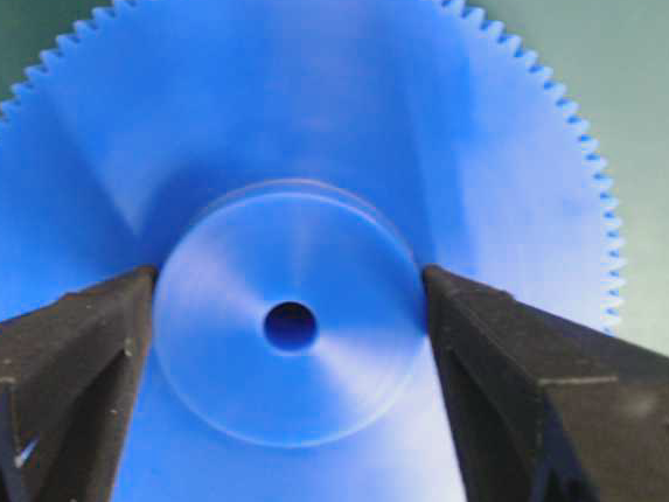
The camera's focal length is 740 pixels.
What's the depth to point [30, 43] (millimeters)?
182 millimeters.
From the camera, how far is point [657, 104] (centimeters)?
19 centimeters.
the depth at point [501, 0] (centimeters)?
18 centimeters.
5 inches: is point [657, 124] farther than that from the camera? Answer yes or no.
Yes.
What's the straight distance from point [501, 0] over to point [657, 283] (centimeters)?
9 centimeters.
